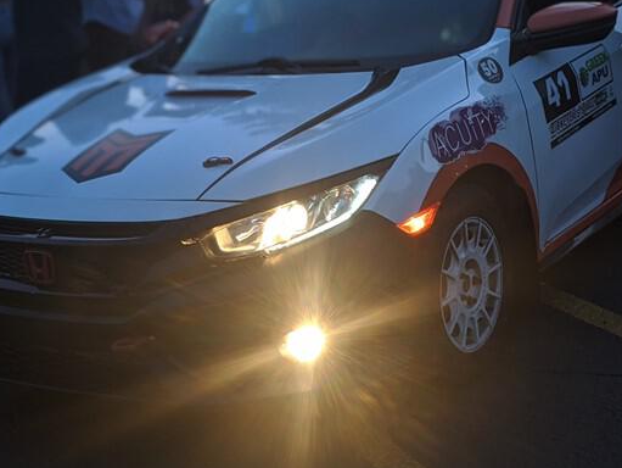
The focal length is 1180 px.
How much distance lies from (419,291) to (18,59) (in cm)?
410

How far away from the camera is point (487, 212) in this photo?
406 centimetres

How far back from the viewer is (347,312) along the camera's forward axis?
3529mm

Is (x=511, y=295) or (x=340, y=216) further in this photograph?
(x=511, y=295)

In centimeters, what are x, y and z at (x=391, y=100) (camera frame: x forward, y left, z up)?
(396, -27, 45)

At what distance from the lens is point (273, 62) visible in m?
4.65

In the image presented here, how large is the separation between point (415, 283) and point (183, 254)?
738mm

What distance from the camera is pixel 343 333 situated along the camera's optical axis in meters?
3.55

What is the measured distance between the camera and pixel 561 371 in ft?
14.0

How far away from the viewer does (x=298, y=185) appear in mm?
3559

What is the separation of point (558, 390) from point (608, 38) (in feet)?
5.33

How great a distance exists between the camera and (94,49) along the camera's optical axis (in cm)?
755

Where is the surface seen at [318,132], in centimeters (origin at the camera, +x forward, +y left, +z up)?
(382, -2, 33)

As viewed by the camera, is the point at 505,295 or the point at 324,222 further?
the point at 505,295

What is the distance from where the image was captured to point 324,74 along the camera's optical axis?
4.41 meters

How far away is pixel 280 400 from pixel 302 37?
182cm

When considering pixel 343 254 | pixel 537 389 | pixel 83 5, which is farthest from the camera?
pixel 83 5

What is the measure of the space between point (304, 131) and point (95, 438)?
127 centimetres

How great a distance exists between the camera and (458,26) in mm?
4542

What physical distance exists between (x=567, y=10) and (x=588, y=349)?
127 cm

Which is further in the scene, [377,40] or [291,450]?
[377,40]

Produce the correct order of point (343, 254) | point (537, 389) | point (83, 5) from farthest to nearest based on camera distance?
point (83, 5) > point (537, 389) > point (343, 254)

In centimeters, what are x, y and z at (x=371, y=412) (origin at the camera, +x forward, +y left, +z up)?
(396, -20, -60)
